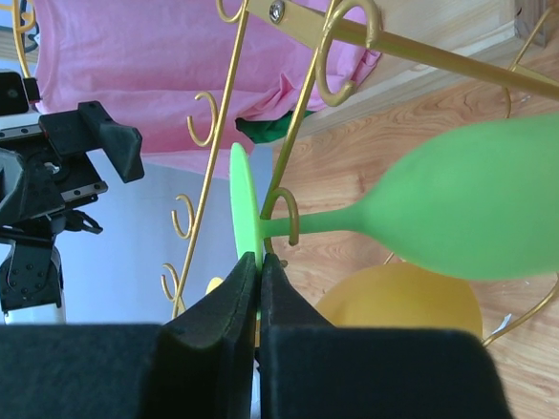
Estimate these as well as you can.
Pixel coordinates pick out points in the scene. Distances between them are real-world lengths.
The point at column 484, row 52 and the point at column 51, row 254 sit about 511 mm from each other.
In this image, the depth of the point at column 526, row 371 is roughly 378 mm.
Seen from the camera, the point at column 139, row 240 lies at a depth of 820 mm.
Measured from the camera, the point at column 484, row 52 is 381 mm away.
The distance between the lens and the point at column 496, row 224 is 141 mm.
